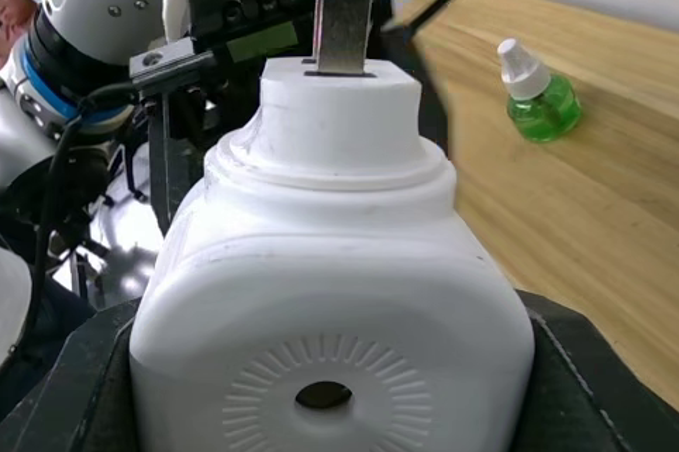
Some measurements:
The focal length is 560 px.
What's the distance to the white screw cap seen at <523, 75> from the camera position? 403 mm.
